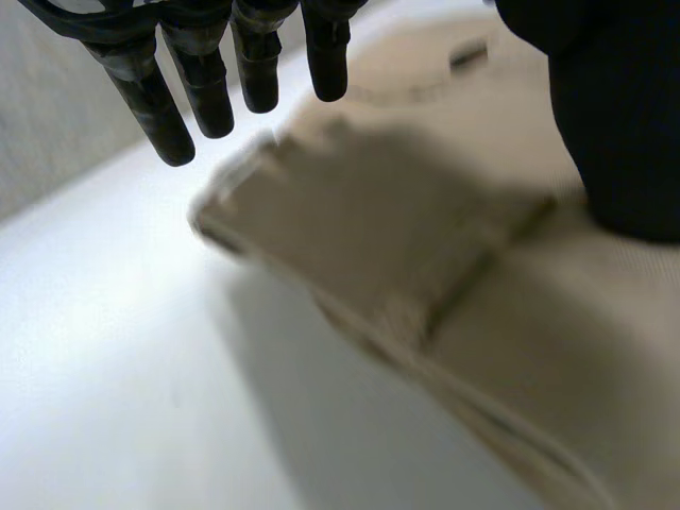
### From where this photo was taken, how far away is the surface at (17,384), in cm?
34.4cm.

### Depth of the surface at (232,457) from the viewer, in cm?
26.9cm.

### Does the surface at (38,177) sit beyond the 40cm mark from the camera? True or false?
True.

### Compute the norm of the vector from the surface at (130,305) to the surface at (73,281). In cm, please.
8.6cm.

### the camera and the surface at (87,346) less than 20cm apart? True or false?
False.

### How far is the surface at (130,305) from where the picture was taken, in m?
0.380m.

